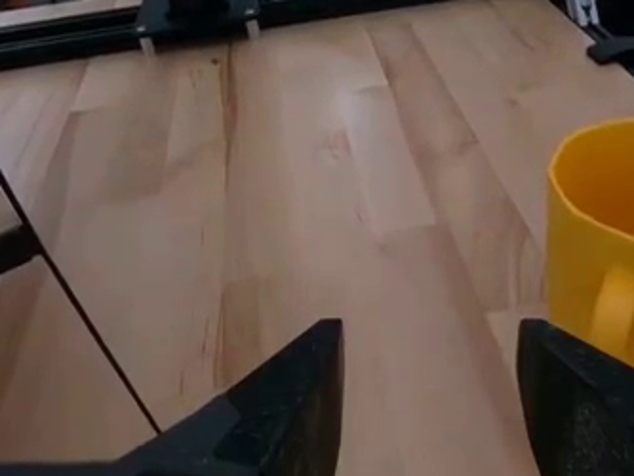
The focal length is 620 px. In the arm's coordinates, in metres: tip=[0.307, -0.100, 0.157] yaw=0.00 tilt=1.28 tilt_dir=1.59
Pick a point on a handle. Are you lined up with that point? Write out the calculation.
Handle: pixel (615, 309)
Going straight down, the gripper lands: below the image
Error right in the image: about 0.065 m
Error up in the image: about 0.084 m
Image right, in the arm's axes = (cos(yaw), sin(yaw)) = (cos(0.00), sin(0.00)) = (1.000, 0.000)
Image up, in the arm's axes = (-sin(yaw), cos(yaw)) = (0.000, 1.000)
Move = error right * image right + error up * image up = 0.065 * (1.000, 0.000) + 0.084 * (0.000, 1.000) = (0.065, 0.084) m
Goal = tip + move = (0.307, -0.100) + (0.065, 0.084) = (0.372, -0.016) m
Length of the move = sqrt(0.065^2 + 0.084^2) = 0.106 m
Lined up (within 0.02 m)? 0.106 >= 0.02, so no
